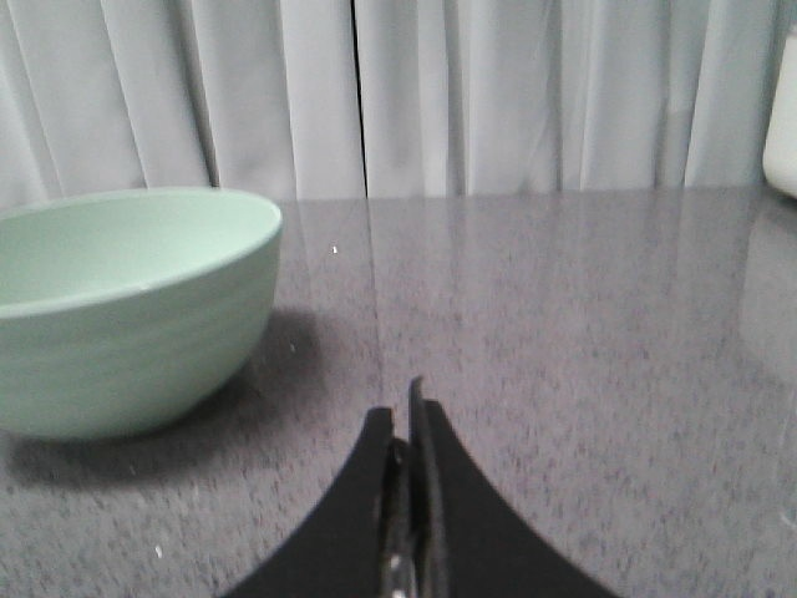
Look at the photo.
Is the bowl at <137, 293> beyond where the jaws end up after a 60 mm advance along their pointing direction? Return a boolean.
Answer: True
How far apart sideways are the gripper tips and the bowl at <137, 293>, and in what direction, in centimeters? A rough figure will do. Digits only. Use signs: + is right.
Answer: -11
